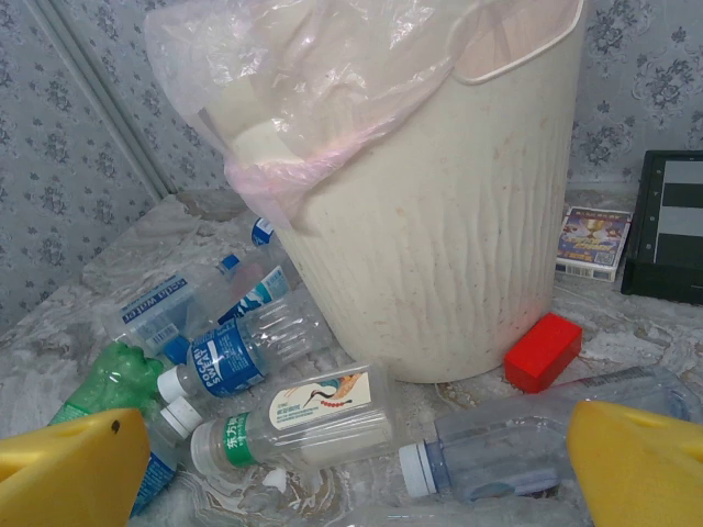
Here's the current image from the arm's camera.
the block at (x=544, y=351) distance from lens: 32.3cm.
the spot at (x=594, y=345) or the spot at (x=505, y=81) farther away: The spot at (x=594, y=345).
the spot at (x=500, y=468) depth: 25.8cm.
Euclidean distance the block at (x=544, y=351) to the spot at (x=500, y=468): 10.3cm.
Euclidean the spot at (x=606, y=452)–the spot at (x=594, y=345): 30.7cm.
